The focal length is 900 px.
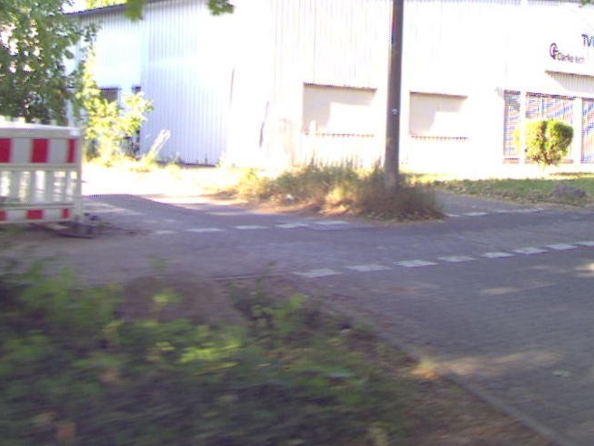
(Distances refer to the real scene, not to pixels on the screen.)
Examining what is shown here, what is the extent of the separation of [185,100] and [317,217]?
13.4 m

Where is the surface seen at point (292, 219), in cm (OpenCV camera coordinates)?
(-7, -6, 1252)

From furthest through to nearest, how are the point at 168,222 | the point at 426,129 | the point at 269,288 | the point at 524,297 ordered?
the point at 426,129, the point at 168,222, the point at 524,297, the point at 269,288

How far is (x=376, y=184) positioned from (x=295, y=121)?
10.4 m

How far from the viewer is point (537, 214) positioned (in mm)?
14838

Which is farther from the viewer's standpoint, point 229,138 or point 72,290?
point 229,138

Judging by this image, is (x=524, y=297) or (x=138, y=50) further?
(x=138, y=50)

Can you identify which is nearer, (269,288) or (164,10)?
(269,288)

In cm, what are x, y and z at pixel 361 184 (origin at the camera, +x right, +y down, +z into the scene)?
(97, -58, 1374)

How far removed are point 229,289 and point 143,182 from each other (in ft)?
31.8

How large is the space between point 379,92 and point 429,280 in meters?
18.1

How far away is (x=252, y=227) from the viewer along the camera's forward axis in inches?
447

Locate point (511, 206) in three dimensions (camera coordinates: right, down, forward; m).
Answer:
(3.72, -0.29, 15.97)

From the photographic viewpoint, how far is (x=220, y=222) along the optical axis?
11.7 meters

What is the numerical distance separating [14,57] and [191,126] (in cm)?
567

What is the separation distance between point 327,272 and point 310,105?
16.1 m

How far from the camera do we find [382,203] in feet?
44.4

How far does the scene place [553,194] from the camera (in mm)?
17476

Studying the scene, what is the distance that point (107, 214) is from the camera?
38.6 feet

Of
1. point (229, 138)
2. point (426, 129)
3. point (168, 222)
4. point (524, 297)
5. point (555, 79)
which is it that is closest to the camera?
point (524, 297)

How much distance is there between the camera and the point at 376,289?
26.3ft

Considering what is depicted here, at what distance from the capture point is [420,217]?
44.2 feet

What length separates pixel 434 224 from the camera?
41.7 feet
